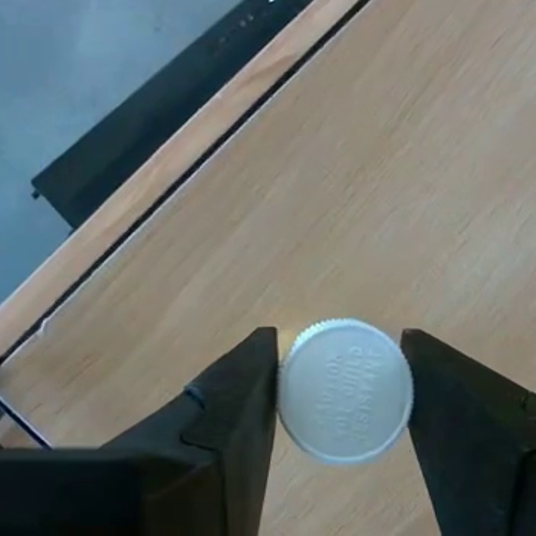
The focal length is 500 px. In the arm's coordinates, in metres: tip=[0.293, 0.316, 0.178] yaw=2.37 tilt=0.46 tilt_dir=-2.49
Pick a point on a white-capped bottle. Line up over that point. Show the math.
White-capped bottle: at (344, 388)
Where the gripper would land: (348, 353)
Offset right in the image ~ -0.004 m
Offset up in the image ~ -0.006 m
Image right, in the arm's axes = (cos(yaw), sin(yaw)) = (cos(2.37), sin(2.37)) = (-0.717, 0.697)
Image up, in the arm's axes = (-sin(yaw), cos(yaw)) = (-0.697, -0.717)
Move = offset right * image right + offset up * image up = -0.004 * (-0.717, 0.697) + (-0.006) * (-0.697, -0.717) = (0.007, 0.002) m
Goal = tip + move = (0.293, 0.316) + (0.007, 0.002) = (0.300, 0.318) m
Length of the move = sqrt(0.007**2 + 0.002**2) = 0.007 m
Lined up already (within 0.02 m)? 0.007 < 0.02, so yes
